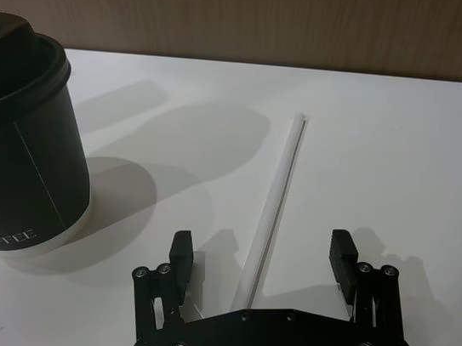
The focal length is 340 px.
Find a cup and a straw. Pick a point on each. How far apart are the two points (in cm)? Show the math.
Cup: at (13, 138), depth ≈ 13.3 cm
Straw: at (277, 192), depth ≈ 22.1 cm
Difference across the image ≈ 11.9 cm
Depth difference = 22.1 − 13.3 = 8.8 cm
Distance = √(difference across the image² + depth difference²) = √(11.9² + 8.8²) = 14.8 cm
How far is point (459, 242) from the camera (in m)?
0.192
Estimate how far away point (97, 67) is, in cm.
35.4
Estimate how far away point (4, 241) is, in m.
0.168
